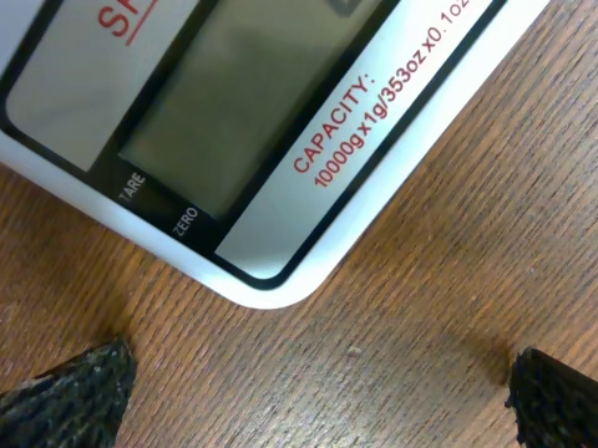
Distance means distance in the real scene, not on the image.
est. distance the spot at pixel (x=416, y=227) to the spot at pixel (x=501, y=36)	4 cm.
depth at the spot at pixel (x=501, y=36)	7 cm.
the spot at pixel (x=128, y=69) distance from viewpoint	7 cm.
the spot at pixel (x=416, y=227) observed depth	9 cm.
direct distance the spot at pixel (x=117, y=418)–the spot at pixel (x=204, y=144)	6 cm.
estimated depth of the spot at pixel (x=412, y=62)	7 cm.
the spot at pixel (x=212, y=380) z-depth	10 cm.
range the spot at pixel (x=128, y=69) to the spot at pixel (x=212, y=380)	7 cm.
